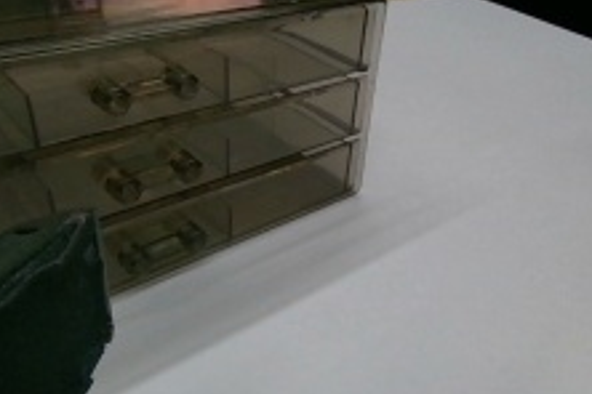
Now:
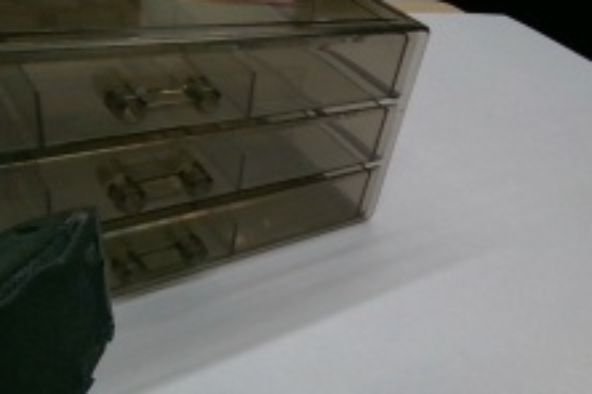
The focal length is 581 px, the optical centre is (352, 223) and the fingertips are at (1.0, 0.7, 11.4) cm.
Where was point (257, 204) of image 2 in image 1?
[246, 187]
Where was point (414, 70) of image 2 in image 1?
[378, 41]
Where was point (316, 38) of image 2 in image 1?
[277, 19]
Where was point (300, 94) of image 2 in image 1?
[272, 76]
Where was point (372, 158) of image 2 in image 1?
[350, 132]
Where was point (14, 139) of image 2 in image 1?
[9, 143]
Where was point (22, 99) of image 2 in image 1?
[12, 104]
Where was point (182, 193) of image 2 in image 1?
[175, 180]
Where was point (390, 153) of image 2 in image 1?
[368, 125]
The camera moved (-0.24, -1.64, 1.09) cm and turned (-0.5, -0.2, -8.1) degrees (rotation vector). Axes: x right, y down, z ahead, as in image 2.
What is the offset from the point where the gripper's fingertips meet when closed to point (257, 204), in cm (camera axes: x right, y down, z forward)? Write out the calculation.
In image 1: (246, 187)
Lens distortion: small
Corrected for the turn = (246, 187) rotated by (0.5, 0.2, 8.1) degrees = (255, 168)
Disparity in y = 168 - 204 = -36 px
Pixels from centre = 168 - 223 = -55 px
Depth = (focal length * move down - pixels from centre * move ahead) / disparity = (581 * (-1.64) - (-55) * 1.09) / (-36) = (-952.84 - (-59.95)) / (-36) = -892.89 / (-36) = 24.8 cm
Right of the camera = (x - centre x) * depth / focal length = (257 - 352) * 24.8 / 581 = -4.1 cm
Down from the camera = (y - centre y) * depth / focal length = (204 - 223) * 24.8 / 581 = -0.8 cm
From the fingertips = (right, down, depth) - fingertips = (-4.1, -0.8, 24.8) - (1.0, 0.7, 11.4) = (-5.1, -1.5, 13.4) cm
Between the fingers? no
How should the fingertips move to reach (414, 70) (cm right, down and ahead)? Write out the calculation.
In image 1: (378, 41)
Lens distortion: small
Corrected for the turn = (378, 41) rotated by (0.5, 0.2, 8.1) degrees = (406, 41)
Disparity in y = 41 - 70 = -29 px
Pixels from centre = 41 - 223 = -182 px
Depth = (focal length * move down - pixels from centre * move ahead) / disparity = (581 * (-1.64) - (-182) * 1.09) / (-29) = (-952.84 - (-198.38)) / (-29) = -754.46 / (-29) = 26.0 cm
Right of the camera = (x - centre x) * depth / focal length = (414 - 352) * 26.0 / 581 = 2.8 cm
Down from the camera = (y - centre y) * depth / focal length = (70 - 223) * 26.0 / 581 = -6.8 cm
From the fingertips = (right, down, depth) - fingertips = (2.8, -6.8, 26.0) - (1.0, 0.7, 11.4) = (1.8, -7.5, 14.6) cm
Between the fingers? no
